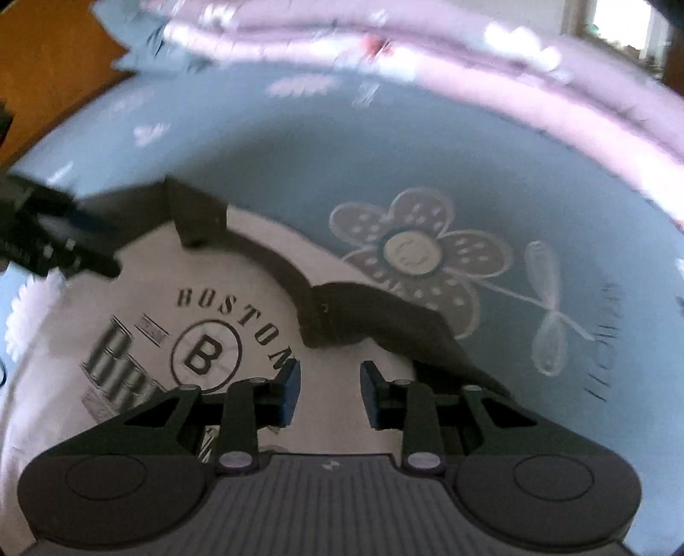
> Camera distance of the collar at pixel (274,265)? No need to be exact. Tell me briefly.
The distance from the camera to the collar at pixel (274,265) is 0.26 metres.
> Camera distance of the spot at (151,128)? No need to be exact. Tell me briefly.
The distance from the camera to the spot at (151,128) is 0.48 metres.
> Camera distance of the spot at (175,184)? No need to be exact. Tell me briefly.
The distance from the camera to the spot at (175,184) is 0.33 metres.
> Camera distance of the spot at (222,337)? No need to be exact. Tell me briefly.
The distance from the camera to the spot at (222,337) is 0.23 metres.
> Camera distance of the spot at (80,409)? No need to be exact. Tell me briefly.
The distance from the camera to the spot at (80,409) is 0.20 metres.
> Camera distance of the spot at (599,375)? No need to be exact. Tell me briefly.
The distance from the camera to the spot at (599,375) is 0.19 metres.
